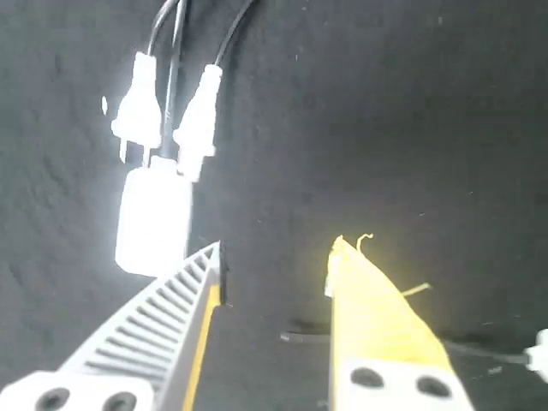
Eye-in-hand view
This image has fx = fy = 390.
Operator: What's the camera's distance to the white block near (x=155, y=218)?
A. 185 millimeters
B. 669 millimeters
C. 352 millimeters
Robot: A
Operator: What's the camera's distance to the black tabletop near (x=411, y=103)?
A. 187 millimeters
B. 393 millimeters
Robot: A
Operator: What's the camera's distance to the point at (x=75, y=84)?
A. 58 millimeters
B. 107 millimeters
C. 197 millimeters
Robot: C
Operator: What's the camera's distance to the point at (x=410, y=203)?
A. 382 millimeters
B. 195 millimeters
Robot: B
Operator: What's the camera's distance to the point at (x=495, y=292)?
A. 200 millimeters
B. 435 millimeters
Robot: A
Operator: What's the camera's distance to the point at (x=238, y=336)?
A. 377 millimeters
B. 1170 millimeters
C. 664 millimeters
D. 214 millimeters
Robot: D
